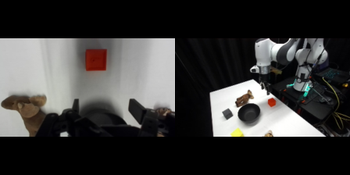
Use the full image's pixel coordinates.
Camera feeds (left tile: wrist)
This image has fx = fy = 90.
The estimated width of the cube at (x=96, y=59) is 0.055 m.
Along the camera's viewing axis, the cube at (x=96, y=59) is 0.256 m out.
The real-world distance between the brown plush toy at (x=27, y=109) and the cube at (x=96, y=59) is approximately 0.250 m.
